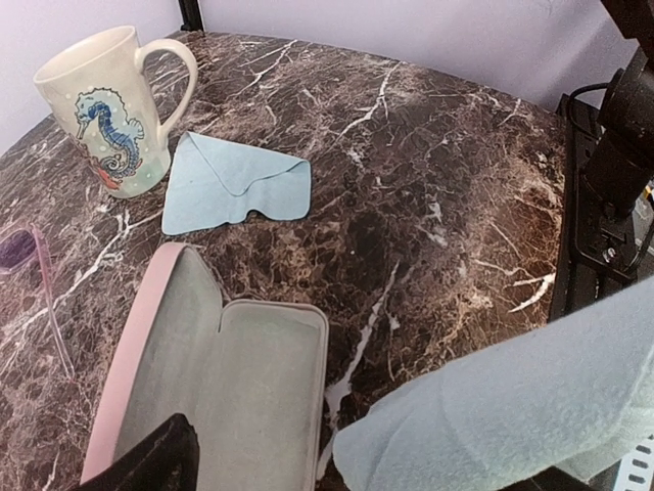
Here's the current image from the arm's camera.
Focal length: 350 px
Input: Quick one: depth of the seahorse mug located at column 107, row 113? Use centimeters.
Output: 22 cm
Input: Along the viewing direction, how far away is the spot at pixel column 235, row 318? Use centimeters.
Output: 21 cm
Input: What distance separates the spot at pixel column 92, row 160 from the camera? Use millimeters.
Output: 249 mm
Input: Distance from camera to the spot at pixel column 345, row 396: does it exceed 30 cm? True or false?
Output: false
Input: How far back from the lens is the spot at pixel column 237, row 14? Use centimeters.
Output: 59 cm
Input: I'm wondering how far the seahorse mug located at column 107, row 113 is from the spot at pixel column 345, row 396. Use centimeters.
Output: 26 cm
